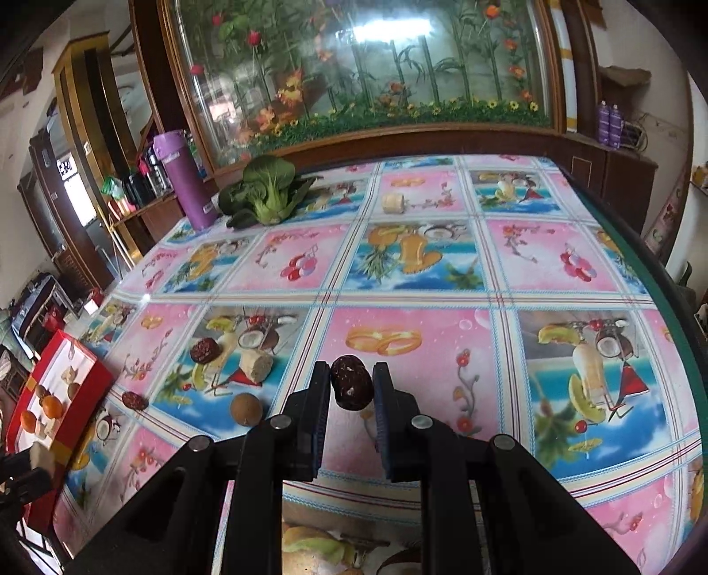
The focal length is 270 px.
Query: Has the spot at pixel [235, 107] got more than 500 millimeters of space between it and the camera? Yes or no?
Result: Yes.
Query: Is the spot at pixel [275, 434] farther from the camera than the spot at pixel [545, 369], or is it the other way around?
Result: The spot at pixel [545, 369].
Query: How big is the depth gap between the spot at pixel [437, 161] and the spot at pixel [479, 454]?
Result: 355 millimeters.
